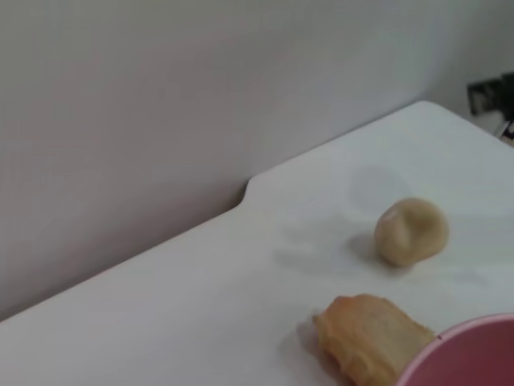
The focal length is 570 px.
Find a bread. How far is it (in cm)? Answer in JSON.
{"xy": [370, 336], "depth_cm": 38.3}
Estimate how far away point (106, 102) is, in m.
0.358
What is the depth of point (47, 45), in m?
0.302
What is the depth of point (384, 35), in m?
0.591
